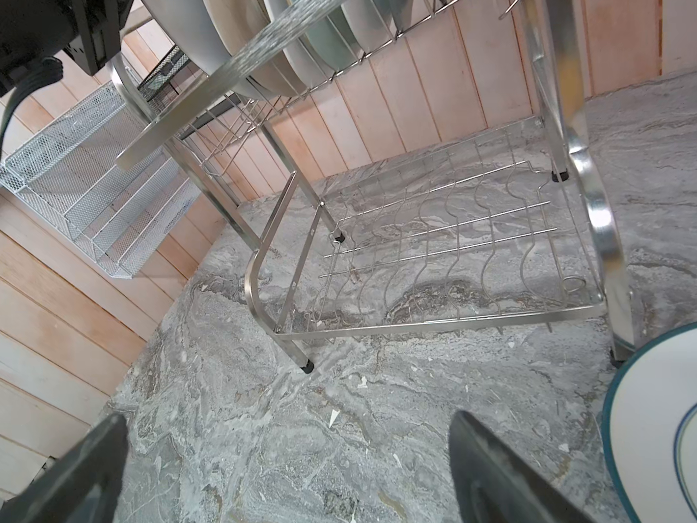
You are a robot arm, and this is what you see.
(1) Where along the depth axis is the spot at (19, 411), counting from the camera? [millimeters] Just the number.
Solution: 567
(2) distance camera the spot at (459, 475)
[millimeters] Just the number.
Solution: 100
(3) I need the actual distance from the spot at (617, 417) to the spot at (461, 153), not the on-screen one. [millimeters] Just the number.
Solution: 409
